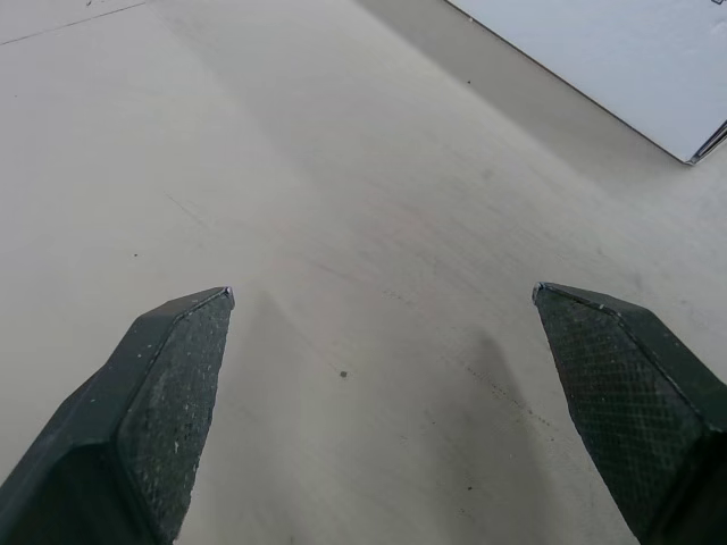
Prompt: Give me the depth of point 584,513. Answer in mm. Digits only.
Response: 85

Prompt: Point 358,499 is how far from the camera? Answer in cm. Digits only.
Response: 8.9

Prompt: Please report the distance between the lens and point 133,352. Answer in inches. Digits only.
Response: 2.6

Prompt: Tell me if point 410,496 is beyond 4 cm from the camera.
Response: yes

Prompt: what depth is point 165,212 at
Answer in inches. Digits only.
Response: 5.0

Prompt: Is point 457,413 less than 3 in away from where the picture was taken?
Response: no

